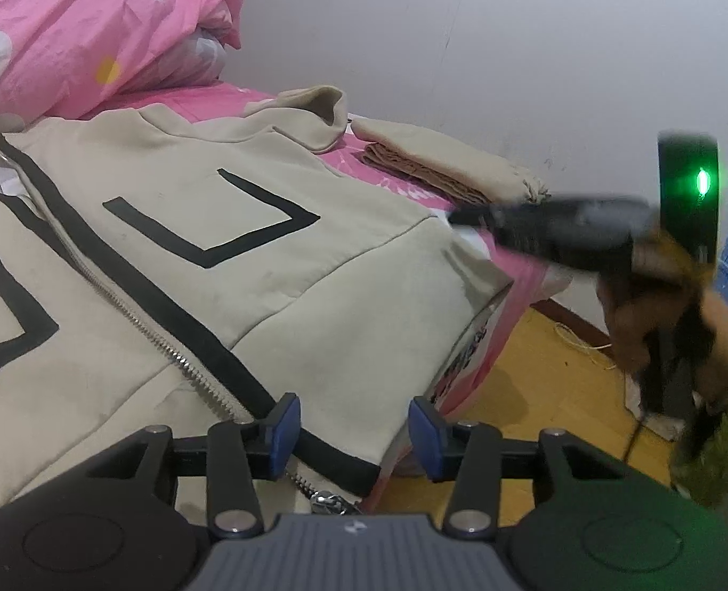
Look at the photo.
Relative to the camera, is point <604, 477> nearer than point <405, 25>? (Y/N)
Y
Depth estimate for point <528, 123>, please. In m, please.
1.166 m
Along the viewing direction, how far away is point <479, 113>, in m?
1.236 m
Work out how much farther point <570, 50> lies from the camera than point <398, 248> does. In m, please.
0.707 m
Compute the depth of point <540, 134> in camera coordinates. In m, please.
1.162 m
